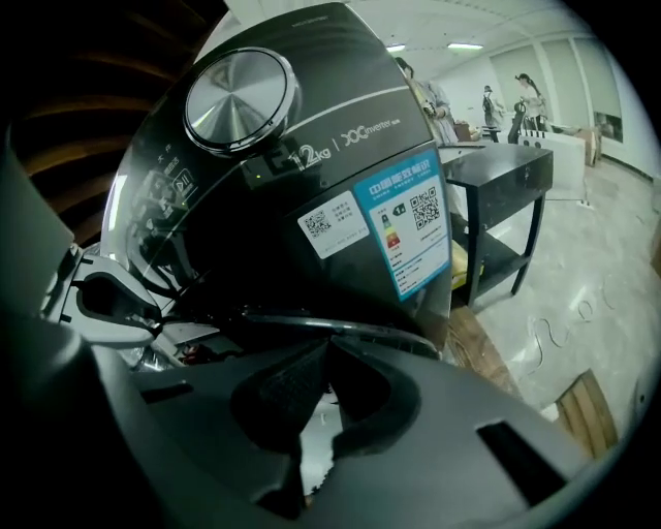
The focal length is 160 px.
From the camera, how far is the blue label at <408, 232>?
108 millimeters

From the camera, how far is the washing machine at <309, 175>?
83 millimeters

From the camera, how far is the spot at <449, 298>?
162 millimeters

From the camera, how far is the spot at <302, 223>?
96 millimeters

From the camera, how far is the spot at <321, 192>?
89 millimeters

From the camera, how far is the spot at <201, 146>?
57 millimeters

